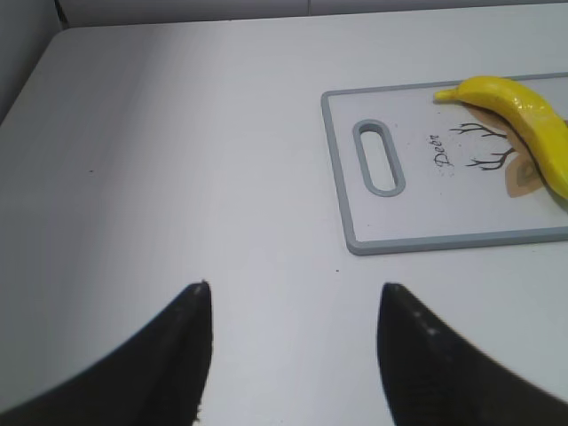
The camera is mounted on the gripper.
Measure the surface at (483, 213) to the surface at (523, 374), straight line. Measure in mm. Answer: ~144 mm
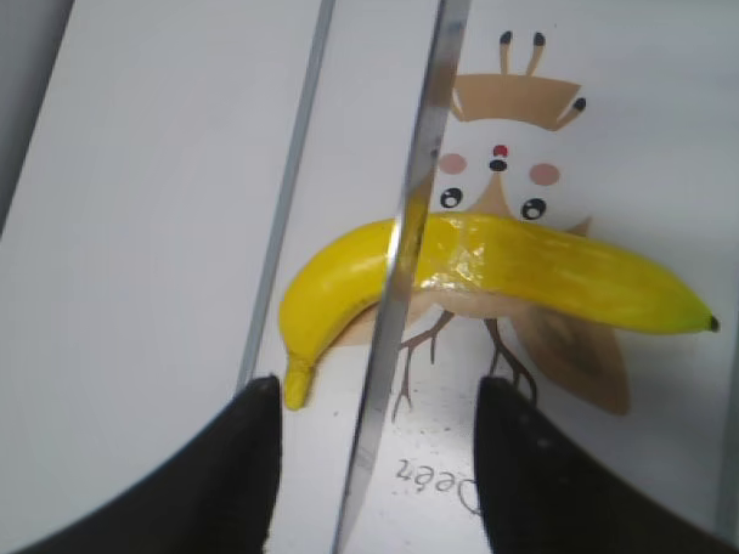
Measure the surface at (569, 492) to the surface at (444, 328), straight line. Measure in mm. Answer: ~203 mm
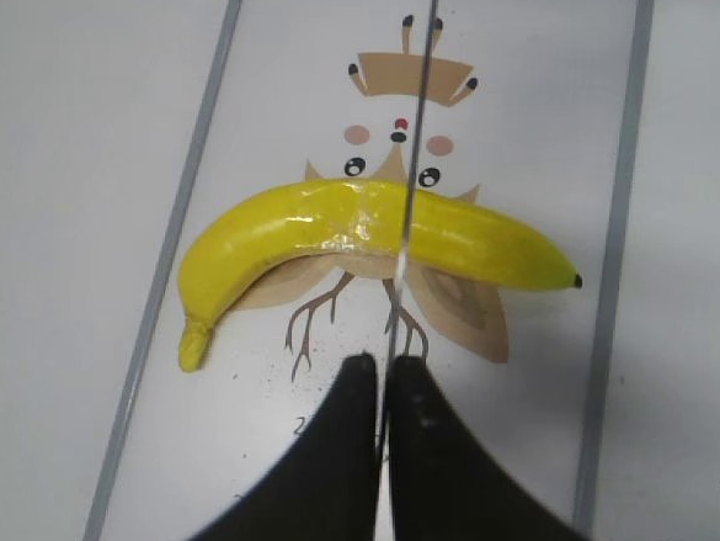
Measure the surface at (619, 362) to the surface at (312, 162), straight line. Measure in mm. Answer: ~178 mm
